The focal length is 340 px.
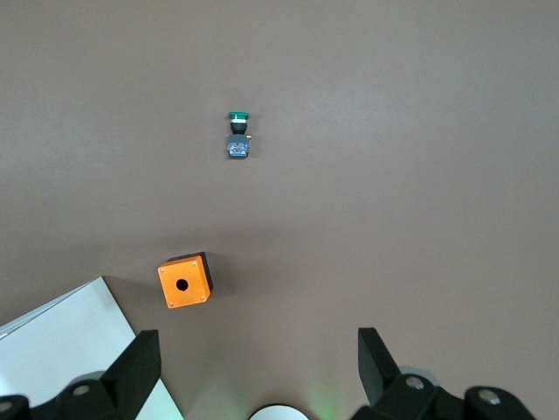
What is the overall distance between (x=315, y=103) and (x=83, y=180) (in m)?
0.46

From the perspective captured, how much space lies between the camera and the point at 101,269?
0.66 metres

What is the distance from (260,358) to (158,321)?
21.9 cm

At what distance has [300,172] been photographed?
62.9 centimetres

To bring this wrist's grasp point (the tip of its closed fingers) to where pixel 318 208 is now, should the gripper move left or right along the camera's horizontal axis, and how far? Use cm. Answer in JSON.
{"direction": "right", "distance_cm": 8.0}

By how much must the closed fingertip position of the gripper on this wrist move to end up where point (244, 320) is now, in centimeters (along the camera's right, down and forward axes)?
(-6.2, 15.8, 50.9)

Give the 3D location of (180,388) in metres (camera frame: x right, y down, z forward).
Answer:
(-0.210, 0.367, 0.697)

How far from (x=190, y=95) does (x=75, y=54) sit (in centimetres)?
21.9

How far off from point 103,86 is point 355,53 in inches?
18.08

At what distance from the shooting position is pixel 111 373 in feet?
0.38

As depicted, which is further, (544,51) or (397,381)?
(544,51)

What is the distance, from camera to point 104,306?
0.62 m

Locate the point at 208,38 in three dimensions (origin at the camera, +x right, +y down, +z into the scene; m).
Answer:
(-0.130, -0.306, 0.596)

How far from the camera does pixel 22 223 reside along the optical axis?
2.131 feet

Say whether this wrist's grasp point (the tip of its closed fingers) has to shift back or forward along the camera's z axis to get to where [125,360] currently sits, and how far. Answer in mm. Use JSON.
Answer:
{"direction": "back", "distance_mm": 41}

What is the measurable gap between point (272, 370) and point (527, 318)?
52.1cm

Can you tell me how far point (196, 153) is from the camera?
2.055ft

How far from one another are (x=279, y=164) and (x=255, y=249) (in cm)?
16.8

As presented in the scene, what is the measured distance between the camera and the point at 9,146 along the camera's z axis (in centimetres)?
62.8

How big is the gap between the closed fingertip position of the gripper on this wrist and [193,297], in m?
0.47

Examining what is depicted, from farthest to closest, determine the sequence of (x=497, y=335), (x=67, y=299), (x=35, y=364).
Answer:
(x=497, y=335) → (x=67, y=299) → (x=35, y=364)

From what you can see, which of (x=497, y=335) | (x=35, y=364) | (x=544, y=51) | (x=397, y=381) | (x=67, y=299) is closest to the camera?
(x=397, y=381)

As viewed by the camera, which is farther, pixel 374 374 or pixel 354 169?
pixel 354 169

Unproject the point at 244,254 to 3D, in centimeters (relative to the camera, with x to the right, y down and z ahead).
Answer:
(-7.0, 8.2, 65.3)

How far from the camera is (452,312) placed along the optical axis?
664 mm

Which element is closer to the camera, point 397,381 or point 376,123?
point 397,381

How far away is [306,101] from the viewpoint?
0.61 meters
